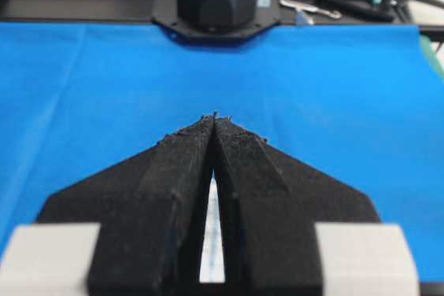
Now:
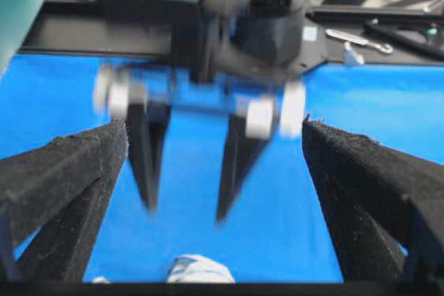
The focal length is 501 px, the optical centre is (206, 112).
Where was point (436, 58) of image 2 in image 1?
[380, 21]
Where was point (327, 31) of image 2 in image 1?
[280, 1]
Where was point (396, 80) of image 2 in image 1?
[343, 38]
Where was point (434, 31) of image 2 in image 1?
[379, 0]
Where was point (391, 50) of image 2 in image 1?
[340, 16]
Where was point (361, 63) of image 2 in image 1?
[311, 24]
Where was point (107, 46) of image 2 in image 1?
[71, 16]
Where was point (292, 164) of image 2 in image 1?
[248, 107]
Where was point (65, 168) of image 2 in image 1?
on the gripper
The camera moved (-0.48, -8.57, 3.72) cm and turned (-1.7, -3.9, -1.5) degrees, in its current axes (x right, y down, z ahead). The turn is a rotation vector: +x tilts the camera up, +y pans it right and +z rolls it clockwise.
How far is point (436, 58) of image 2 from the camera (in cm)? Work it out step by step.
Match in image 1: (380, 21)
Lens distortion: small
Without the rotation = (380, 21) rotated by (1.7, 3.9, 1.5) degrees = (423, 8)
Shift in y = 8 − 58 = -50 px
Pixels from centre = 8 − 112 = -104 px
Depth = (focal length × move down − pixels from centre × move ahead) / shift = (501 × (-8.57) − (-104) × 3.72) / (-50) = (-4293.57 − (-386.88)) / (-50) = -3906.69 / (-50) = 78.1 cm
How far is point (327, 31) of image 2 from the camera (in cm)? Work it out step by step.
Match in image 1: (280, 1)
Lens distortion: small
Without the rotation = (280, 1) rotated by (1.7, 3.9, 1.5) degrees = (319, -14)
Shift in y = -14 − 31 = -45 px
Pixels from centre = -14 − 112 = -126 px
Depth = (focal length × move down − pixels from centre × move ahead) / shift = (501 × (-8.57) − (-126) × 3.72) / (-45) = (-4293.57 − (-468.72)) / (-45) = -3824.85 / (-45) = 85.0 cm
